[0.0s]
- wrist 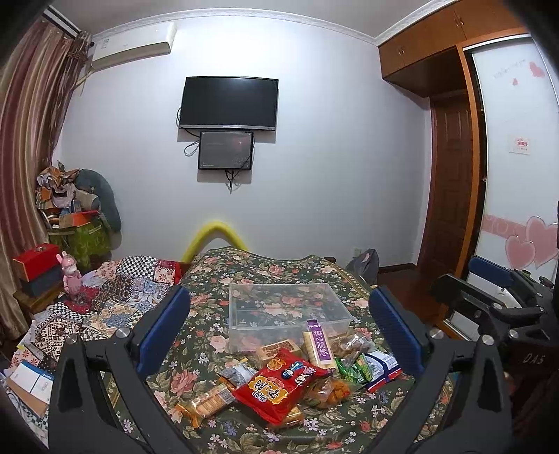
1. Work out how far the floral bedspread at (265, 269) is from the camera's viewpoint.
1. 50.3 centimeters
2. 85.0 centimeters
2.
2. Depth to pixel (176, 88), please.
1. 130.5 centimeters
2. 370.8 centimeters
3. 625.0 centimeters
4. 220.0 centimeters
1.
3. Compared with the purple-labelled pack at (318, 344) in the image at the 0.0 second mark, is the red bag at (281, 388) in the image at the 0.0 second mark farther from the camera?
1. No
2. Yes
1.
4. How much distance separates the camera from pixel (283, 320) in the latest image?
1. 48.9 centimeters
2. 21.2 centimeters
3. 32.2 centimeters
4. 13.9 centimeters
1.
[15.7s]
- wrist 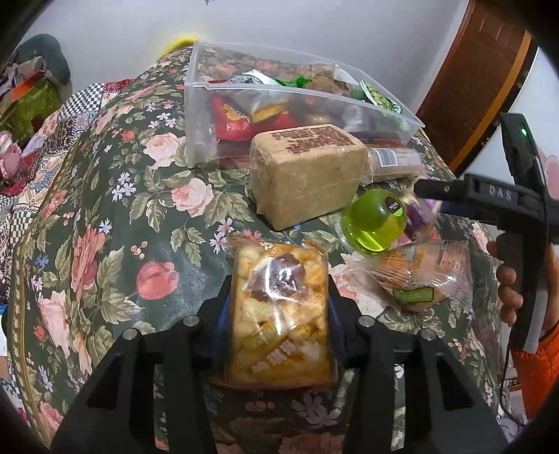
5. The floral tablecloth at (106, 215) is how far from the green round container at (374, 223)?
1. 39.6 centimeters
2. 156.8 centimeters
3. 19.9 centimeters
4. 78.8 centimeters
3.
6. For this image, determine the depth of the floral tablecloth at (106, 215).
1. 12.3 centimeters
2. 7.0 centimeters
1.
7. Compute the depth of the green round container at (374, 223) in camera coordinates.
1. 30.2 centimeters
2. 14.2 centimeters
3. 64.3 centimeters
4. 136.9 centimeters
2.
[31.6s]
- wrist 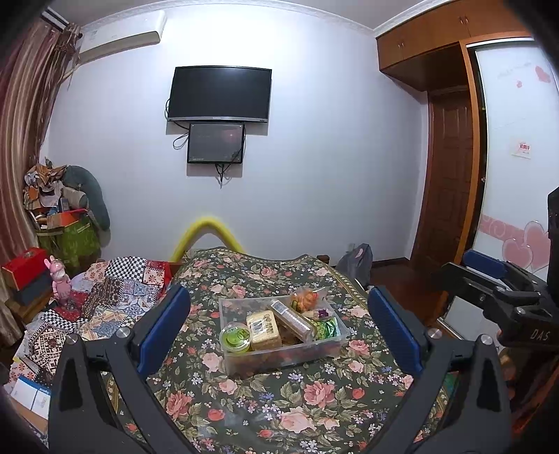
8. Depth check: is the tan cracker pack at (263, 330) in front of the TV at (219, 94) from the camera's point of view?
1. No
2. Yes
2.
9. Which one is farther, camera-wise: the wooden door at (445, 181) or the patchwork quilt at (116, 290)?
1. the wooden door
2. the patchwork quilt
1.
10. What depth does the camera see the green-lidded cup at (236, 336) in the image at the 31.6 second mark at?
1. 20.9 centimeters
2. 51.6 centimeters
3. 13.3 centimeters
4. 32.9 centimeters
4.
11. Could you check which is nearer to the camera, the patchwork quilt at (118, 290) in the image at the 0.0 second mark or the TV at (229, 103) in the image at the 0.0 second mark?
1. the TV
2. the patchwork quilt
2.
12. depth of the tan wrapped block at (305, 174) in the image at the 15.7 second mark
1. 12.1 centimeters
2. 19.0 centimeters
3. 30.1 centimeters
1.
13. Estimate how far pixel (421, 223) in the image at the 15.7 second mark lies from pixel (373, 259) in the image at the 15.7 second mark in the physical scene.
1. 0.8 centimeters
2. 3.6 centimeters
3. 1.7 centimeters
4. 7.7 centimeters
4.
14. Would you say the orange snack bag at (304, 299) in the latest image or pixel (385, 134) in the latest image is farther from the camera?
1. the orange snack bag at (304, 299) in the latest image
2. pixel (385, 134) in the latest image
2.
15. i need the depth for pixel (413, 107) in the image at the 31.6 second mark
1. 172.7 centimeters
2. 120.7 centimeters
1.
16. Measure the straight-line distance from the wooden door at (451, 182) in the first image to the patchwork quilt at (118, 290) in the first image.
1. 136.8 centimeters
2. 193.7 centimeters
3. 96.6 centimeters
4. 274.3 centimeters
4.
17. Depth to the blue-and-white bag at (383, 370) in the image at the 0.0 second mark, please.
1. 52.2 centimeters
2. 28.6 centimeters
2.
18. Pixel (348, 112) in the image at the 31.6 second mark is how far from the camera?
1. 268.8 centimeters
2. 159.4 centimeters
2.
